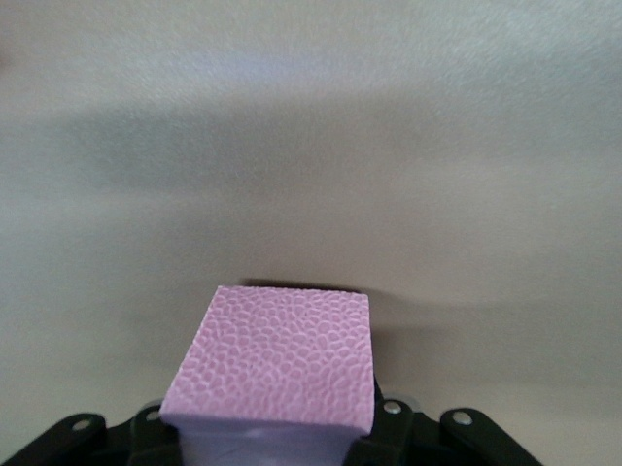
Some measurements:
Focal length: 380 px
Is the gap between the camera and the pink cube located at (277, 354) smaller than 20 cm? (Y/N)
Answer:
Y
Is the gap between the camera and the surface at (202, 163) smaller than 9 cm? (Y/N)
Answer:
N
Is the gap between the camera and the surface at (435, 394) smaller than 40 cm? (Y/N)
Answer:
Y
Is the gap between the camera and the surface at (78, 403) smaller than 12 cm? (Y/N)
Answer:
N
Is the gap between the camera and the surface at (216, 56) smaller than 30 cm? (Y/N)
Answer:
Y
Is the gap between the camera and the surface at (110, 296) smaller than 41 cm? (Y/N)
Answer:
Y
